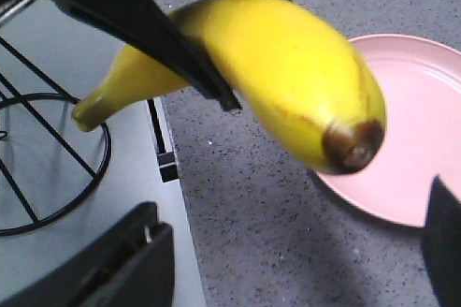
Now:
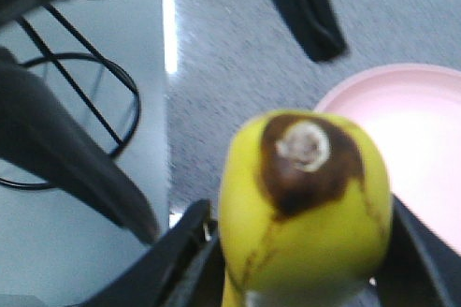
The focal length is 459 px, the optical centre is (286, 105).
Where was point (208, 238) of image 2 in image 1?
on the gripper
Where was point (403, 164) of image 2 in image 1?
hidden
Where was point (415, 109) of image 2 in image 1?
[381, 73]
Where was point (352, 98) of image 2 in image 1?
hidden
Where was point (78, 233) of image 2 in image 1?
hidden
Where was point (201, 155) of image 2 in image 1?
[200, 136]
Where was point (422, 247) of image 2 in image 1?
on the gripper
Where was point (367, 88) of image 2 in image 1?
hidden
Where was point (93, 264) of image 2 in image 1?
hidden
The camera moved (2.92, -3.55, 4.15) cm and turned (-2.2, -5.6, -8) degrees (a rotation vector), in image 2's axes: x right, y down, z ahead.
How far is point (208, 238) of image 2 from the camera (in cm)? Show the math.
Same point in image 1: it moves with the camera, so can't triangulate
Depth by eye ≈ 9.7 cm
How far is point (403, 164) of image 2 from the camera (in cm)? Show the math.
Same point in image 1: hidden, so can't triangulate
Depth by eye ≈ 36.0 cm
